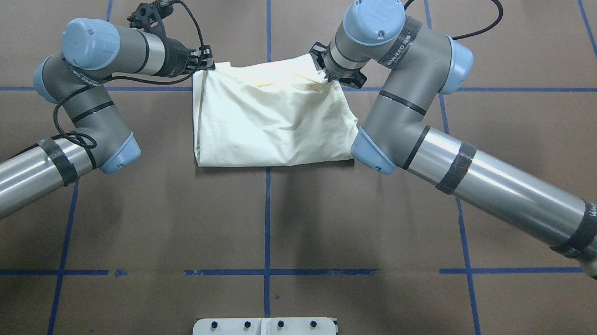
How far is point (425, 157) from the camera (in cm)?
54.8
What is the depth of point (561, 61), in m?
0.93
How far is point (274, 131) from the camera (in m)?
0.84
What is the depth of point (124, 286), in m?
0.74
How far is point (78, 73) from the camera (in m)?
0.62
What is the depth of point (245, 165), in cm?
82.3
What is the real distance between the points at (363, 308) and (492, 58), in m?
0.65
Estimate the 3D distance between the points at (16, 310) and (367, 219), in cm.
69.4
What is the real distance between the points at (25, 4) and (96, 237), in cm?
63.2
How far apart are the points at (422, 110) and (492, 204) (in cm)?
15.8
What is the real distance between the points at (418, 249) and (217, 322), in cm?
41.5
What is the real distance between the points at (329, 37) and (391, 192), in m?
0.40
